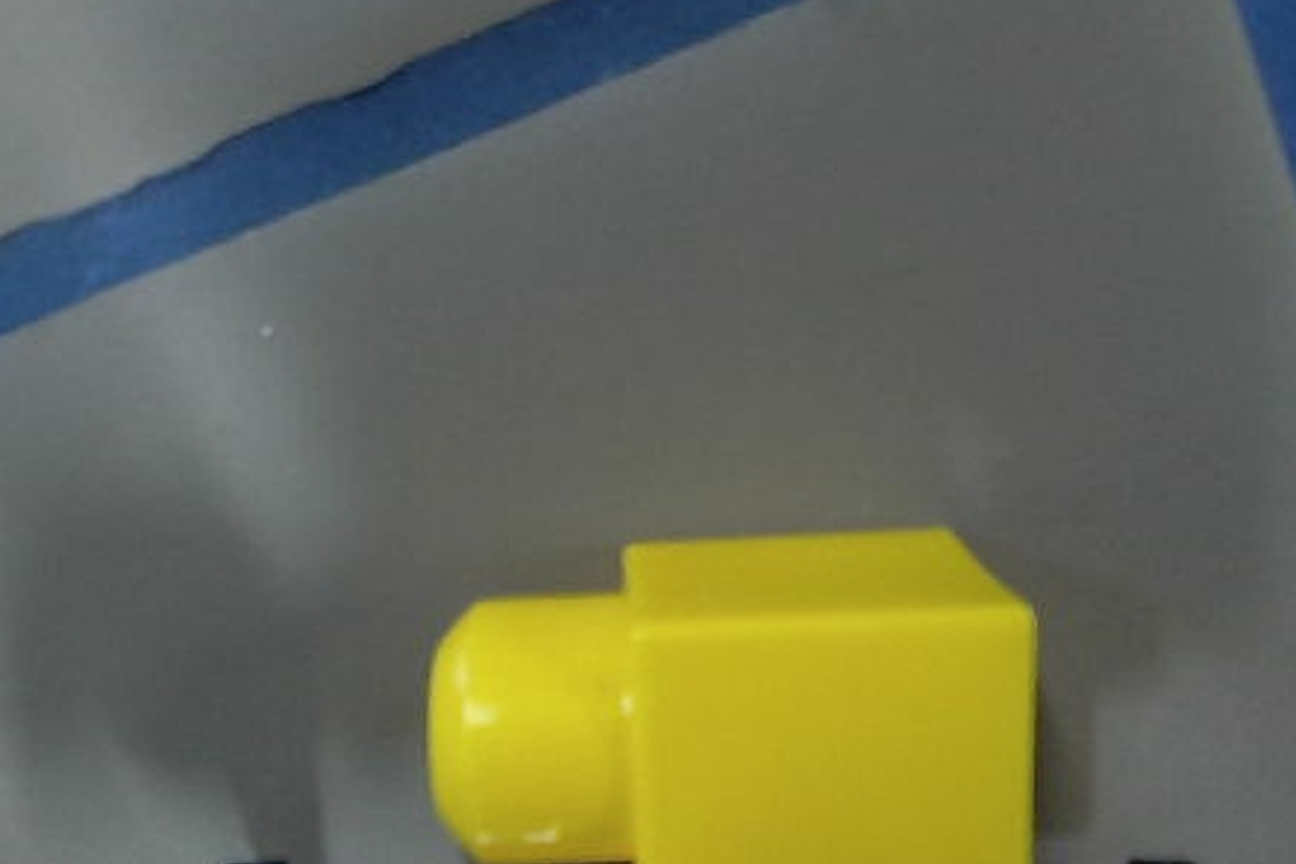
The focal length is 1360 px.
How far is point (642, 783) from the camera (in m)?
0.132
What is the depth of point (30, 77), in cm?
14.8
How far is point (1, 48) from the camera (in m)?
0.147
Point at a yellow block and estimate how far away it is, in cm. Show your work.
Pixel: (783, 730)
Opposite edges: (442, 812), (1030, 812)
Apparent size = 1030 - 442 = 588 px
Physical size ≈ 5.9 cm
Distance from the camera = focal length * physical size / apparent size = 1360 * 5.9 / 588 = 13.6 cm
